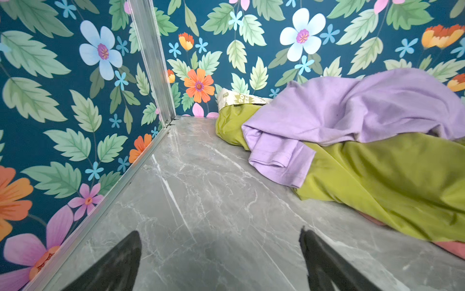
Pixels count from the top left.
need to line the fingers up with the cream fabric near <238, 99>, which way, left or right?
Right
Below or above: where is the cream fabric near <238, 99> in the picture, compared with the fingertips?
Above
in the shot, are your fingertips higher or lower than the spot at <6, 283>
Higher
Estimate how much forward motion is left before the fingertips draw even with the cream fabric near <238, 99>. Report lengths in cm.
About 32.1 cm
